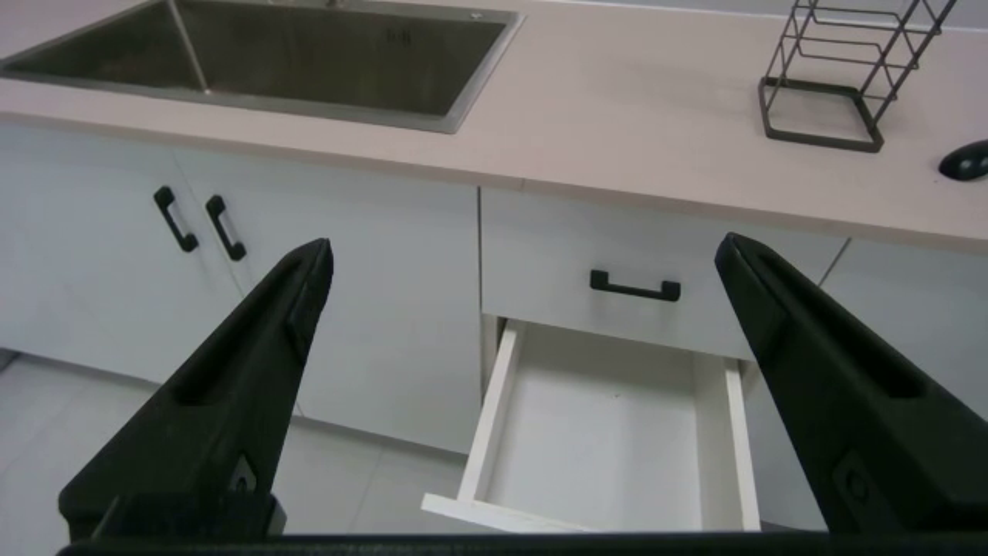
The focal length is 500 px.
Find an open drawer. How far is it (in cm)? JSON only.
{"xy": [618, 448], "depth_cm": 74.2}
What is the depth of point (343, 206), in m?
0.60
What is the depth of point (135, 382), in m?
1.16
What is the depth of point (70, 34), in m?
0.79
